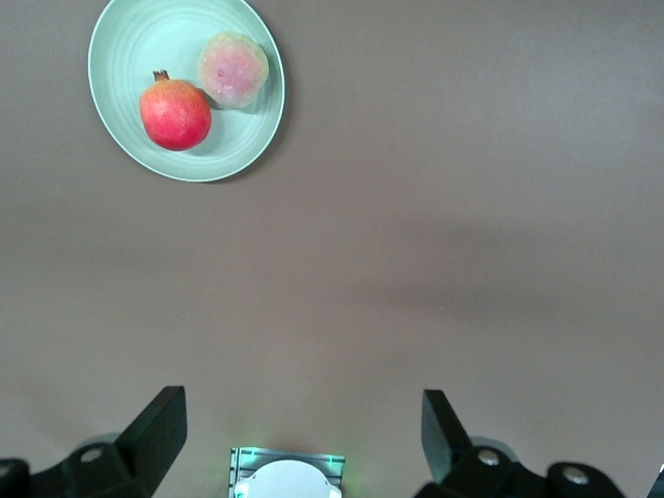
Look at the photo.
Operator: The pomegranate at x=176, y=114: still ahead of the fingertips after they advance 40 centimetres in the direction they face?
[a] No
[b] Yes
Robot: [a] No
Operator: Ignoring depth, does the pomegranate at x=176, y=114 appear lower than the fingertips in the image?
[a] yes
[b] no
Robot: [b] no
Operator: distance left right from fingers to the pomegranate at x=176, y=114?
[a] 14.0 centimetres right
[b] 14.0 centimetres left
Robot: [b] 14.0 centimetres left
